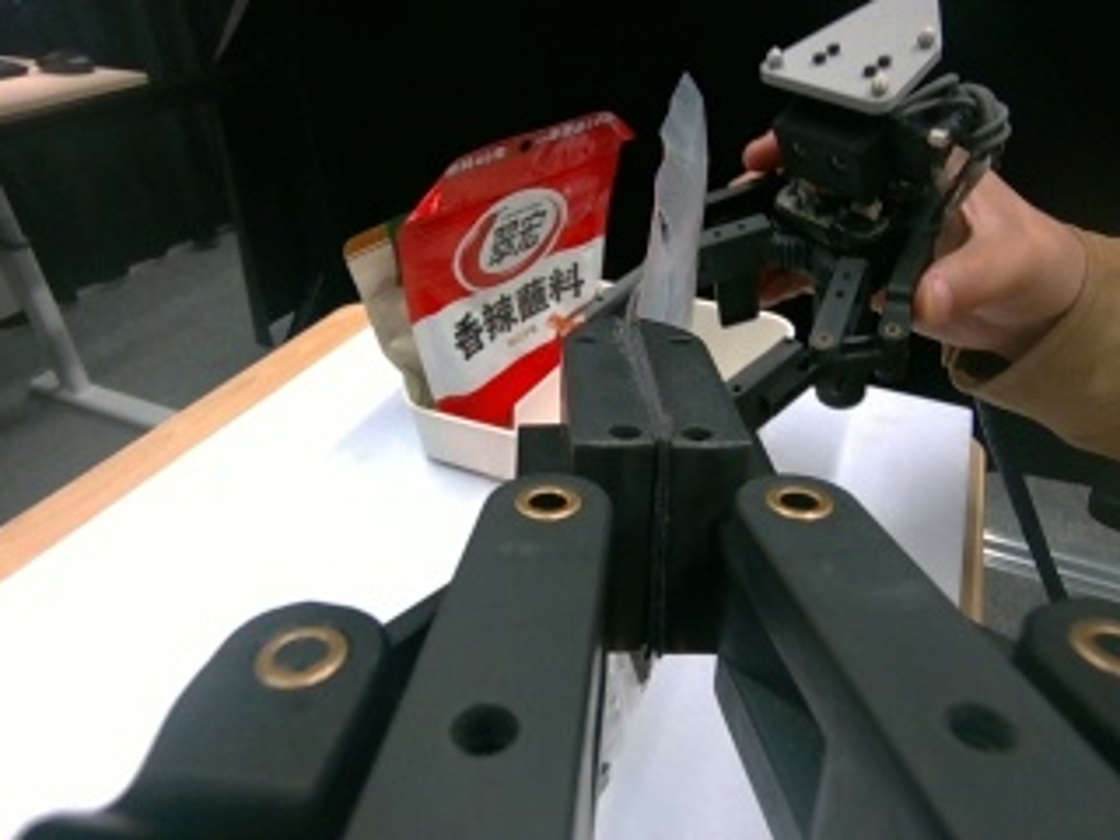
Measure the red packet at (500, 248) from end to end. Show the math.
Real size ≈ 17.6 cm
Endpoints: (464, 415), (526, 134)
Size in pixels = sqrt((526 - 464)^2 + (415 - 134)^2) = 288 px
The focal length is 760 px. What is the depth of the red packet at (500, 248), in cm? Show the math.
Distance from the camera = focal length * real size / size in pixels = 760 * 17.6 / 288 = 46.4 cm
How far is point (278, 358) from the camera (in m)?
0.689
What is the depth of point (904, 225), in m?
0.281
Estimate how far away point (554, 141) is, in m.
0.431
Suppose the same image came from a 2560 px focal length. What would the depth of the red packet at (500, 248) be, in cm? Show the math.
Distance from the camera = focal length * real size / size in pixels = 2560 * 17.6 / 288 = 156.4 cm
